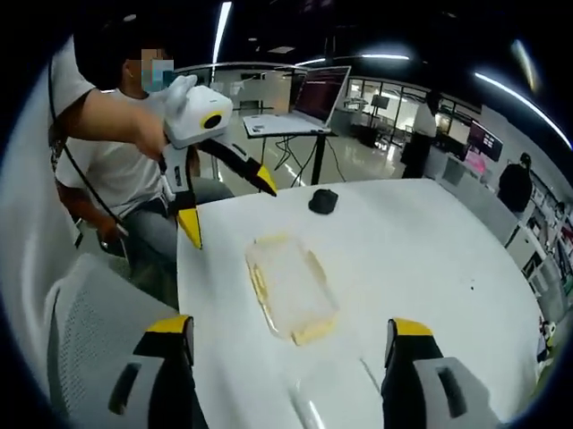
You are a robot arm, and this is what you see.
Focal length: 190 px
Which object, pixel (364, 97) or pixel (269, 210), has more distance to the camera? pixel (364, 97)
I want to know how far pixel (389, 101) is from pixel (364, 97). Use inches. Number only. 36.4
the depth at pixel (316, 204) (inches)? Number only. 17.2
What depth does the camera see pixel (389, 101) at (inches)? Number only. 135.1
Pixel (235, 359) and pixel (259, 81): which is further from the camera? pixel (259, 81)
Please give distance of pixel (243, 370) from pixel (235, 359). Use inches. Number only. 0.7
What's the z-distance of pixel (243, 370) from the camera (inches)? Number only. 7.1
